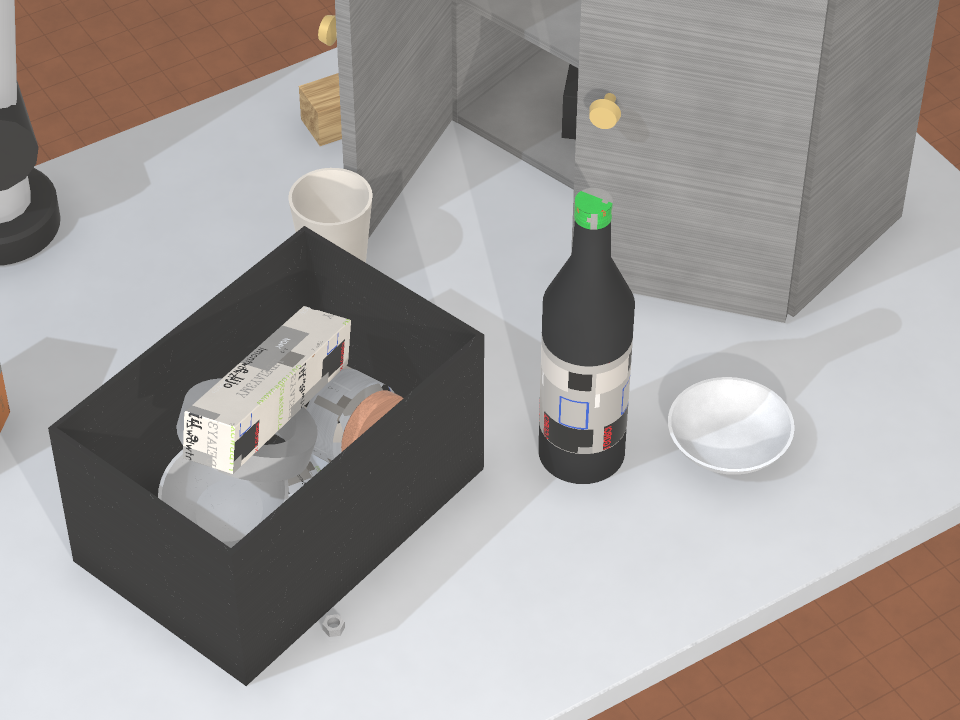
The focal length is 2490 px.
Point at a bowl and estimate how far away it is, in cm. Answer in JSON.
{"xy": [731, 425], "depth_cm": 219.7}
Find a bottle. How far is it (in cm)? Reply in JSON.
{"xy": [586, 353], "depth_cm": 203.5}
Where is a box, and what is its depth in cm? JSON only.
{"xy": [266, 390], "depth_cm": 195.8}
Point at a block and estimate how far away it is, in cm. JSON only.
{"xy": [322, 109], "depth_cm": 242.0}
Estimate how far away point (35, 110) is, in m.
3.745
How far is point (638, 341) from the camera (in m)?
2.272
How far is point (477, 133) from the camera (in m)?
2.462
